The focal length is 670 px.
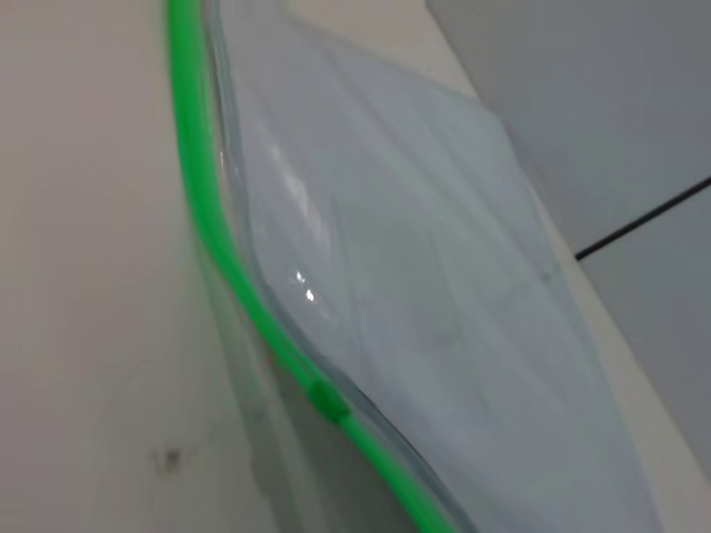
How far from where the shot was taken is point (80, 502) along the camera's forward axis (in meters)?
0.16

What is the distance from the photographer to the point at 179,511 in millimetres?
173

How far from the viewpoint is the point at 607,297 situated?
15.51 inches

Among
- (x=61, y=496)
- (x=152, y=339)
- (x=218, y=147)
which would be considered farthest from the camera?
(x=218, y=147)

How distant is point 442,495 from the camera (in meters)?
0.23

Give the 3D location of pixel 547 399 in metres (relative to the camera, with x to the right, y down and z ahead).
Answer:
(0.083, 0.059, 0.306)

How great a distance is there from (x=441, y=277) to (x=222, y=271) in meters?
0.11

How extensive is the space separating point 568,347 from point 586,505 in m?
0.08

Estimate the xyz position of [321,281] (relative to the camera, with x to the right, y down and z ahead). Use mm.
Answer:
(-15, 5, 242)

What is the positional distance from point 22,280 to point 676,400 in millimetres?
341

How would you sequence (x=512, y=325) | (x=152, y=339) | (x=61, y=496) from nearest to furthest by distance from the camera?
(x=61, y=496)
(x=152, y=339)
(x=512, y=325)

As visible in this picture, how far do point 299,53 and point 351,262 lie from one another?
10.3 cm

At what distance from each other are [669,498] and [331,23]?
287mm

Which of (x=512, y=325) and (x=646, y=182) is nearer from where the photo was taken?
(x=512, y=325)

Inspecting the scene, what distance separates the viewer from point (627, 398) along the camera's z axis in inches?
14.16

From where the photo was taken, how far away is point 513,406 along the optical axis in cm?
28.6

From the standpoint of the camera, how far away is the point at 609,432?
32.9cm

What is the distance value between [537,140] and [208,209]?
241 millimetres

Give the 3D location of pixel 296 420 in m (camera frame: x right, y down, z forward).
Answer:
(-0.021, 0.047, 0.208)

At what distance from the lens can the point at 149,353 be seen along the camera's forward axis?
18.7 centimetres

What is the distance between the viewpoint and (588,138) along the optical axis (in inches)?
15.02

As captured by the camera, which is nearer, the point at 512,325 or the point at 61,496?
the point at 61,496

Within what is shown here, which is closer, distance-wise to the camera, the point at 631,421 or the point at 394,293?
the point at 394,293
